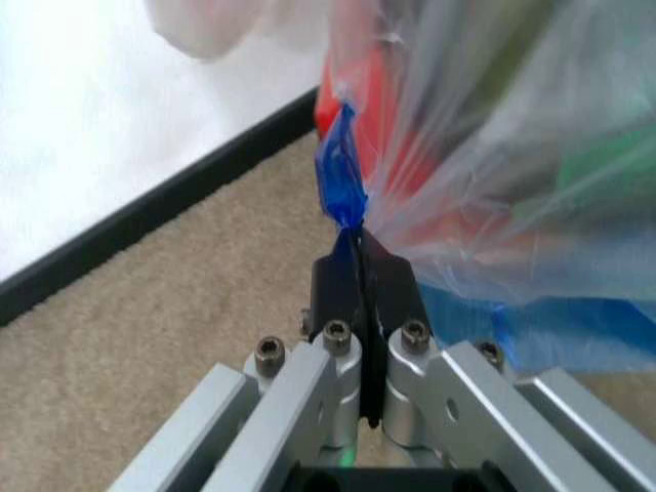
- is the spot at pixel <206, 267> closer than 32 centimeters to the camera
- no
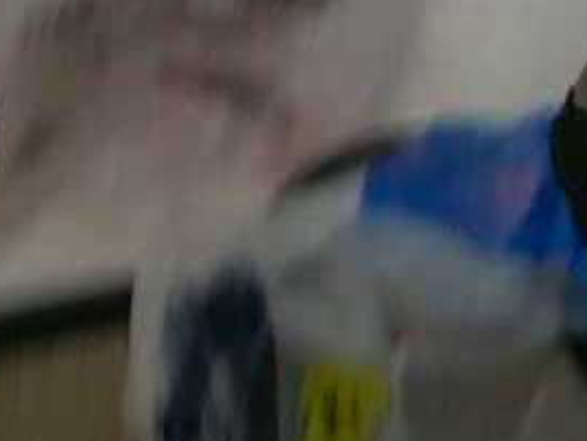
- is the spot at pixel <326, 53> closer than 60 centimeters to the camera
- yes
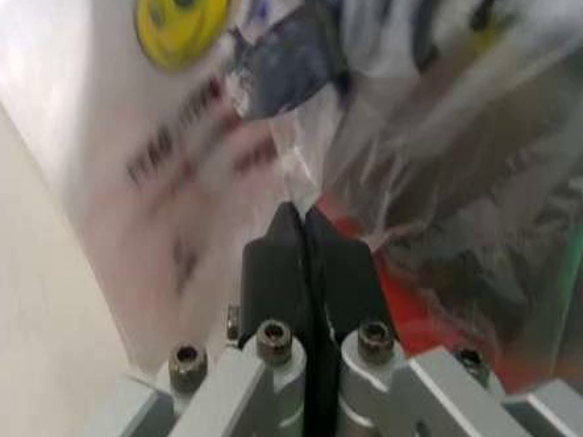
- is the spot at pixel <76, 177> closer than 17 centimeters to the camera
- no
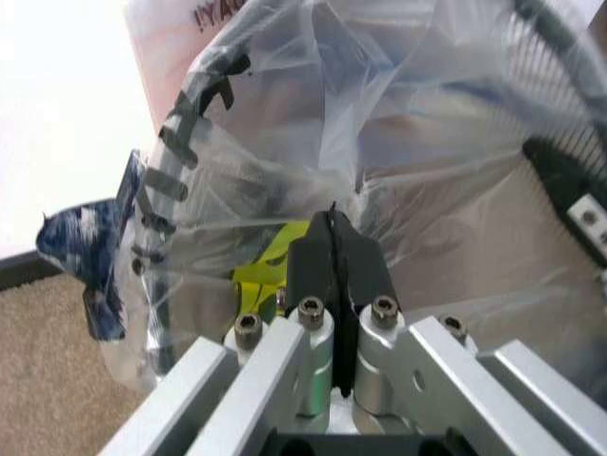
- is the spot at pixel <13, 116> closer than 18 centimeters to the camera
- no
